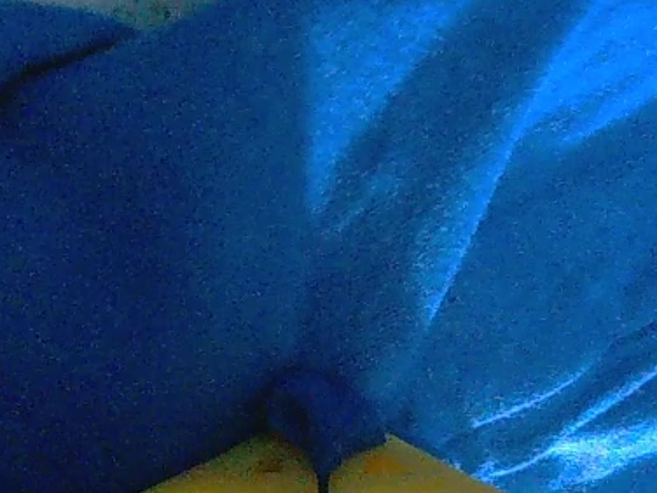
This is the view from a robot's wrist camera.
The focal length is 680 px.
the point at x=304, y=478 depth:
0.076 meters
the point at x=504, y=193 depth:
0.108 meters
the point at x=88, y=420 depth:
0.086 meters
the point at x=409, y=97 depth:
0.091 meters
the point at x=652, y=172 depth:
0.119 meters
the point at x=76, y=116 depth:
0.074 meters
